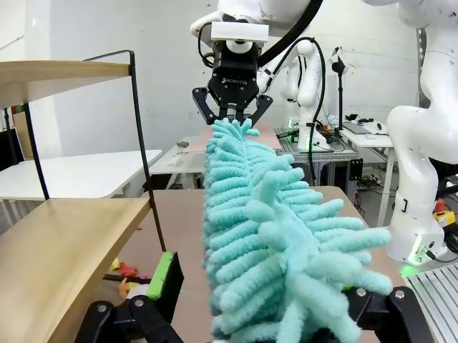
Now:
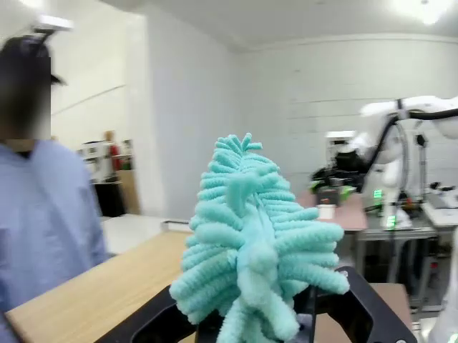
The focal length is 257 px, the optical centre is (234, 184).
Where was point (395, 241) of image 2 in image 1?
[314, 163]
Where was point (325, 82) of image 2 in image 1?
hidden
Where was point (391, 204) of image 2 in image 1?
[306, 125]
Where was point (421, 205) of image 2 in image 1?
[340, 131]
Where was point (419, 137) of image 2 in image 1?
[335, 65]
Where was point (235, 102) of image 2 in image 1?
[138, 39]
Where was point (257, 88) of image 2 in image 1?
[163, 24]
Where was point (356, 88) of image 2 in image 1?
hidden
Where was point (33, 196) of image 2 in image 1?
out of view
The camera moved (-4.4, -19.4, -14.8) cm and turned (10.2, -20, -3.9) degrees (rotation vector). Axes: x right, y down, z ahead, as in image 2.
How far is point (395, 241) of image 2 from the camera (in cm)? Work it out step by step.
Match in image 1: (314, 163)
Lens distortion: too large to triangulate
Estimated depth ≈ 145.8 cm
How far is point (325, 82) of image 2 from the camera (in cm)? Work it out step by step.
Match in image 1: hidden, so can't triangulate
Estimated depth ≈ 287.5 cm
